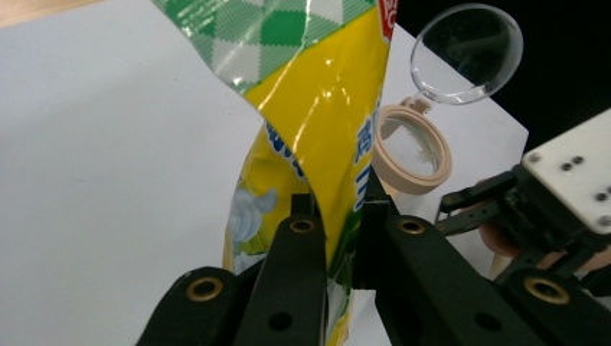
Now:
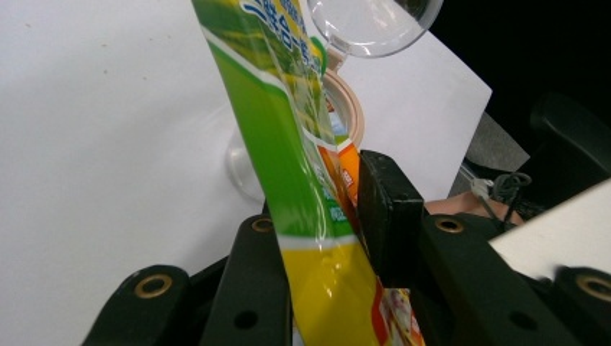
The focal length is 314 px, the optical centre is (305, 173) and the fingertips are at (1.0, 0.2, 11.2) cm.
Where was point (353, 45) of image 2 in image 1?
[443, 96]
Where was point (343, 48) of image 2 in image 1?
[433, 97]
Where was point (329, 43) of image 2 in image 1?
[421, 93]
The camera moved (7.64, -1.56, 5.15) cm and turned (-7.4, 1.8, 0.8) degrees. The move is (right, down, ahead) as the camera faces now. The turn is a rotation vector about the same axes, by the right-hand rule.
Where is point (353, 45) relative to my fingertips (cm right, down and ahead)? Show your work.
Same point in image 1: (443, 96)
Lens distortion: small
Corrected for the turn = (443, 96) rotated by (7.4, -1.8, -0.8) degrees = (435, 51)
Disparity in x = 435 - 353 = 82 px
Pixels from centre = 435 - 305 = 130 px
Depth = (focal length × move right - pixels from centre × move ahead) / disparity = (314 × 7.64 - 130 × 5.15) / 82 = (2398.96 - 669.5) / 82 = 1729.46 / 82 = 21.1 cm
Right of the camera = (x - centre x) × depth / focal length = (353 - 305) × 21.1 / 314 = 3.2 cm
Down from the camera = (y - centre y) × depth / focal length = (45 - 173) × 21.1 / 314 = -8.6 cm
Offset = (right, down, depth) - fingertips = (3.2, -8.6, 21.1) - (1.0, 0.2, 11.2) = (2.2, -8.8, 9.9) cm
Would closing now pinch that exact spot? no
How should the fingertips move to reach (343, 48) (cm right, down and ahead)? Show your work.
Same point in image 1: (433, 97)
Lens distortion: small
Corrected for the turn = (433, 97) rotated by (7.4, -1.8, -0.8) degrees = (425, 52)
Disparity in x = 425 - 343 = 82 px
Pixels from centre = 425 - 305 = 120 px
Depth = (focal length × move right - pixels from centre × move ahead) / disparity = (314 × 7.64 - 120 × 5.15) / 82 = (2398.96 - 618) / 82 = 1780.96 / 82 = 21.7 cm
Right of the camera = (x - centre x) × depth / focal length = (343 - 305) × 21.7 / 314 = 2.6 cm
Down from the camera = (y - centre y) × depth / focal length = (48 - 173) × 21.7 / 314 = -8.6 cm
Offset = (right, down, depth) - fingertips = (2.6, -8.6, 21.7) - (1.0, 0.2, 11.2) = (1.6, -8.8, 10.5) cm
Would closing now pinch that exact spot? no
